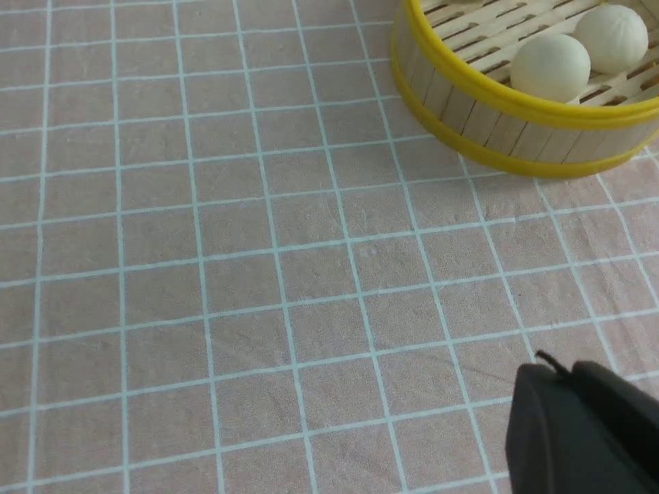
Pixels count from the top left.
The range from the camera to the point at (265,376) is 36 centimeters.
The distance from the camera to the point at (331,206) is 42 centimeters.
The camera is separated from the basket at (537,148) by 42 centimeters.
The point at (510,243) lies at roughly 42 centimeters from the camera.
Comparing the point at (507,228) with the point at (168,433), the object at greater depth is the point at (507,228).
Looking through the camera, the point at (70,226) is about 39 centimeters away.
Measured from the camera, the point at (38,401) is 34 centimeters away.
